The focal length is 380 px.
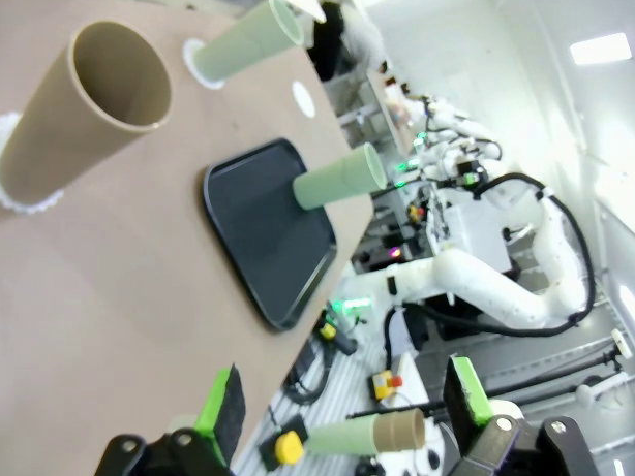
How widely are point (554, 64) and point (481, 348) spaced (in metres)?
3.215

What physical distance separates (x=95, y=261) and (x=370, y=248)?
2.459 m

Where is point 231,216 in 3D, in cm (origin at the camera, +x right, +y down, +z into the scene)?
(-12.0, -3.0, 51.7)

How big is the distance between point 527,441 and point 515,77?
5.200m

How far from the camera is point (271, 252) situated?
1.915 feet

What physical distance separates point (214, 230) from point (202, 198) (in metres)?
0.045

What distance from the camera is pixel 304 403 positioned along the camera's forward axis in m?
0.777

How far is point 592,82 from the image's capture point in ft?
8.856

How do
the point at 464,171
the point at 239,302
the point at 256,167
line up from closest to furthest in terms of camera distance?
1. the point at 239,302
2. the point at 256,167
3. the point at 464,171

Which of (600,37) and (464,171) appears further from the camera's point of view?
(600,37)

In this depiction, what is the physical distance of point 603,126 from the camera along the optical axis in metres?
2.780

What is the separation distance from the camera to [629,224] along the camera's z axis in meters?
2.708

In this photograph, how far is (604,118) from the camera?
2.717 metres

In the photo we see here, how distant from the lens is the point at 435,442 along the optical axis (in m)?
1.326

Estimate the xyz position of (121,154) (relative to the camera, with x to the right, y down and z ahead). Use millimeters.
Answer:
(-214, -93, 370)

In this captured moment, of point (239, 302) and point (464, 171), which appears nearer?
point (239, 302)

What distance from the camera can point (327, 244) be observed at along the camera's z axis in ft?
2.540

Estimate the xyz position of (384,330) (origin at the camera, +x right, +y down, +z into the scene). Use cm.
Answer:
(21.7, 30.1, 119.1)

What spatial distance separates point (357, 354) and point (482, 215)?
6.340 ft

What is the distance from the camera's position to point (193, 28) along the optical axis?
22.02 inches

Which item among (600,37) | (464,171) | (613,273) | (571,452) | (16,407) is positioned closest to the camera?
(571,452)

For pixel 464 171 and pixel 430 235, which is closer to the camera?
pixel 464 171

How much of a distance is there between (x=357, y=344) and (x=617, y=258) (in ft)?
12.124
